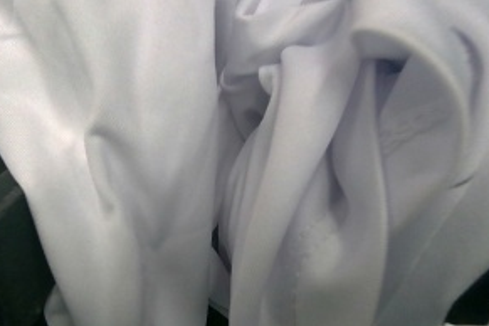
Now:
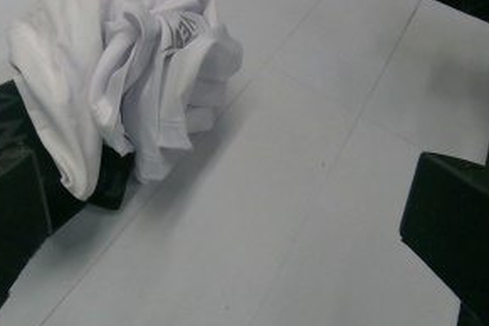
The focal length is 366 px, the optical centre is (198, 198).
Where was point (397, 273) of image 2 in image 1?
out of view
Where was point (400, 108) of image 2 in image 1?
out of view
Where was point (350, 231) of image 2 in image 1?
out of view
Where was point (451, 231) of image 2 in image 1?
on the gripper
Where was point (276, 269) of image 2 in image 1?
out of view
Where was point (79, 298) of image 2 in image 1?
out of view
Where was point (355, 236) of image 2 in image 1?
out of view
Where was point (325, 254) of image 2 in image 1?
out of view
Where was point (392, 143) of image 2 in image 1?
out of view
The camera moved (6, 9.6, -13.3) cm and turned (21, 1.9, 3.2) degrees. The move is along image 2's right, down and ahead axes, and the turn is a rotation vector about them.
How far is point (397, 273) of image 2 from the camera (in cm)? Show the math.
In image 1: out of view, so can't triangulate
Depth: about 23.7 cm
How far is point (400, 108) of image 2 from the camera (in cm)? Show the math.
In image 1: out of view, so can't triangulate
Depth: about 32.4 cm
